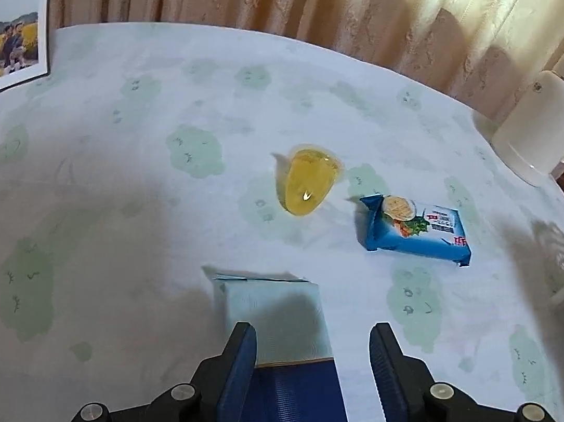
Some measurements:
Distance of the long pack from the lens? Tell me briefly. Around 12.8 cm.
Is the yellow jelly cup small enough across to fit a 1.6 cm opening? Write 1 for yes and 0 for no. 0
If you measured the yellow jelly cup with a tape, what would you get along its longest side? Tell me briefly. Around 5.0 cm, longest side.
The yellow jelly cup located at (307, 185) to the blue snack packet located at (413, 228), how far? Tell me briefly. Somewhere around 8.5 cm.
What's the range from the camera to the blue snack packet? Tell me briefly. It's roughly 23.3 cm from the lens.
